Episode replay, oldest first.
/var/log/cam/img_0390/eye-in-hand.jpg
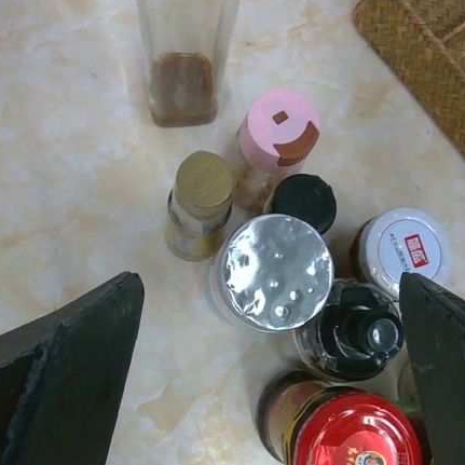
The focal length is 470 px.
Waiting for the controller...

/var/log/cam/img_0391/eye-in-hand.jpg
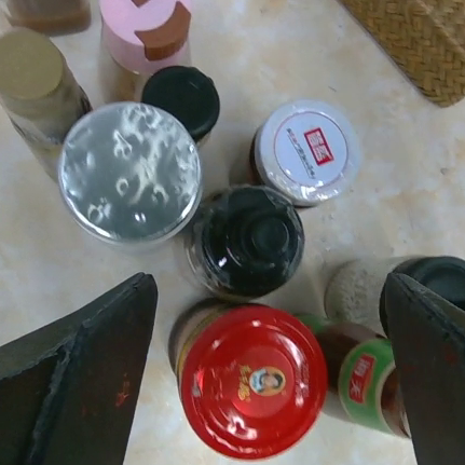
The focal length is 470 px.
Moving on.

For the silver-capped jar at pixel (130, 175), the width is 5.5 cm.
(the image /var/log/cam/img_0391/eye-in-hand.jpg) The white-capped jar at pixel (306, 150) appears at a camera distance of 26.3 cm.
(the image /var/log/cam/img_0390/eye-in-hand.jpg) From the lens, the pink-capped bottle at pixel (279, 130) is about 28.8 cm away.
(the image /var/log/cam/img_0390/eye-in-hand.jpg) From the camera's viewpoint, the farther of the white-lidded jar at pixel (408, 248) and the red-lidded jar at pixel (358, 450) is the white-lidded jar.
